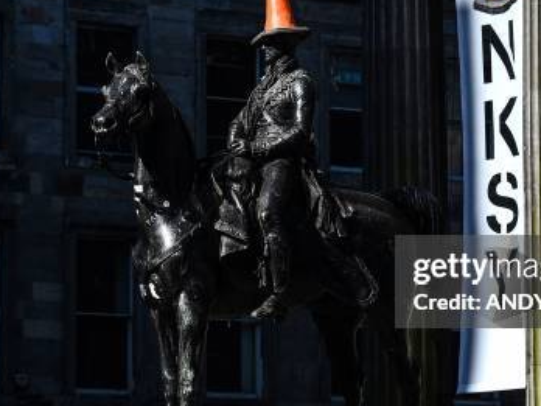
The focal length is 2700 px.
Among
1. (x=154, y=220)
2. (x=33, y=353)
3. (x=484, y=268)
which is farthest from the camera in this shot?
(x=33, y=353)

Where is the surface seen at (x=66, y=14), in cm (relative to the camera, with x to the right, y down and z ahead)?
(-325, -299, 4284)

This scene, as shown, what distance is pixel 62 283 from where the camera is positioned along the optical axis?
42473mm

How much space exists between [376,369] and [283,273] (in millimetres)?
8273

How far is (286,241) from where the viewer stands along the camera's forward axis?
21348mm

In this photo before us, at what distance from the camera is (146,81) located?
69.1 ft

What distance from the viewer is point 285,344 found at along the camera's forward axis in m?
44.2

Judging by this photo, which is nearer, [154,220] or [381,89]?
[154,220]

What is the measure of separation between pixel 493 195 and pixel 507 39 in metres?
1.63

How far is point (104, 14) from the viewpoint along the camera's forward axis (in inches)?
1703

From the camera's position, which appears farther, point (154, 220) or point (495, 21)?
point (495, 21)

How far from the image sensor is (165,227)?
21.1 m

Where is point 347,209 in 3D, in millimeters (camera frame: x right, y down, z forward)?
(623, 50, 21839)

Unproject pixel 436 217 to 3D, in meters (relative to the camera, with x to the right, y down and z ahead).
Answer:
(1.40, 0.12, 22.86)

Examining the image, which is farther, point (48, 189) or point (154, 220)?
point (48, 189)

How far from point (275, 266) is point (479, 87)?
7684 millimetres

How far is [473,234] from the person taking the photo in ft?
91.9

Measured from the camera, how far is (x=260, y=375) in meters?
44.2

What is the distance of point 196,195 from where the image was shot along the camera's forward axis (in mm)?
21386

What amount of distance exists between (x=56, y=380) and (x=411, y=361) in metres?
20.7

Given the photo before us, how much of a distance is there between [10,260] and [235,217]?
2091cm

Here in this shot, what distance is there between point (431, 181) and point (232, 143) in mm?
8263

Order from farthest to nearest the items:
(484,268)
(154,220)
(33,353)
(33,353) → (484,268) → (154,220)
